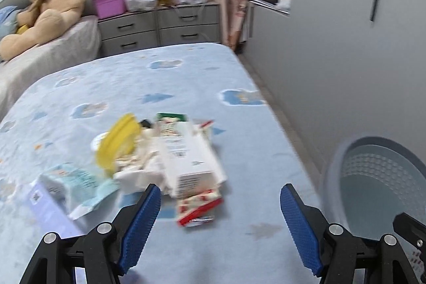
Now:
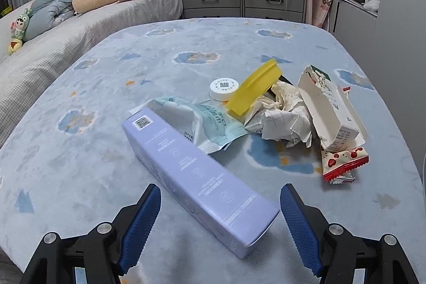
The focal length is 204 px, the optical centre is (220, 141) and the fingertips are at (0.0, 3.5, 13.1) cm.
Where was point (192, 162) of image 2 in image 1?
[63, 229]
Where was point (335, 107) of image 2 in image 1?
[179, 156]
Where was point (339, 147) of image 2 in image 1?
[191, 192]
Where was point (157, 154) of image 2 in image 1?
[45, 224]
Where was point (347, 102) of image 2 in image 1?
[206, 140]
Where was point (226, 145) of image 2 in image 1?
[96, 206]
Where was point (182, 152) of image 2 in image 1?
[57, 222]
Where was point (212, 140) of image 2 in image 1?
[83, 204]
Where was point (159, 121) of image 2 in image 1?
[45, 195]
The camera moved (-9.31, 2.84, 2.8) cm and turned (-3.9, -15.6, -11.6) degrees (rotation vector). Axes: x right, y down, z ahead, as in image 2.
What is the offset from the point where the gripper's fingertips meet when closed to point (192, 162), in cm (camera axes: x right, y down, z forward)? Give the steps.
Same point in image 1: (63, 229)
Lens distortion: too large to triangulate
Estimated depth ≈ 14.0 cm
Right of the camera = (x − centre x) × depth ÷ focal length = (192 − 220) × 14.0 ÷ 204 = -1.9 cm
Down from the camera = (y − centre y) × depth ÷ focal length = (162 − 141) × 14.0 ÷ 204 = 1.4 cm
From the fingertips = (right, down, depth) − fingertips = (-1.9, 1.4, 14.0) − (0.0, 3.5, 13.1) = (-1.9, -2.1, 0.9) cm
Would the fingertips close on that exact spot? maybe
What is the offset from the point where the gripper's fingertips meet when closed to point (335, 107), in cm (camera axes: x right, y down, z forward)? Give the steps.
Same point in image 1: (179, 156)
Lens distortion: too large to triangulate
Estimated depth ≈ 16.1 cm
Right of the camera ≈ 10.4 cm
Down from the camera ≈ -3.0 cm
From the fingertips = (right, down, depth) − fingertips = (10.4, -3.0, 16.1) − (0.0, 3.5, 13.1) = (10.4, -6.5, 3.0) cm
Would the fingertips close on that exact spot? no
